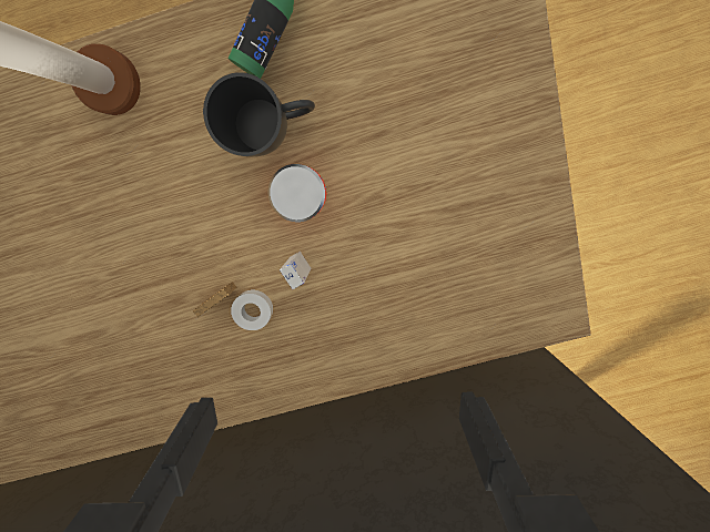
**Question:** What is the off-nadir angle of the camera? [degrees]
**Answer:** about 14 deg

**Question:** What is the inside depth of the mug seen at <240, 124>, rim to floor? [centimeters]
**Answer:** about 8.6 cm

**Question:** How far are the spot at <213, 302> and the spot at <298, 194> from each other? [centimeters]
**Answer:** about 21.6 cm

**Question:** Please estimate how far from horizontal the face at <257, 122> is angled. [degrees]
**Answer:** about 0 deg

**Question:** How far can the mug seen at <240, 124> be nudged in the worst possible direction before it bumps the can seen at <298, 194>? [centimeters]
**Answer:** about 2.5 cm

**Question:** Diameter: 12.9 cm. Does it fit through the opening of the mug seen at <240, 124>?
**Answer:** no

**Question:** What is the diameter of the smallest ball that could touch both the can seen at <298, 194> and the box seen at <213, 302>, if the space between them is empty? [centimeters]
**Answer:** about 14.4 cm

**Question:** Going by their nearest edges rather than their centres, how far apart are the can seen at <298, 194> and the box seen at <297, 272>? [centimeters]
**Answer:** about 5.1 cm

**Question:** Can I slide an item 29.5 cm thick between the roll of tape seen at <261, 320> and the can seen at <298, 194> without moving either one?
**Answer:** no

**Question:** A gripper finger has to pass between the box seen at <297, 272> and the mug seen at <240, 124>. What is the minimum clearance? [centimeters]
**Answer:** about 15.0 cm

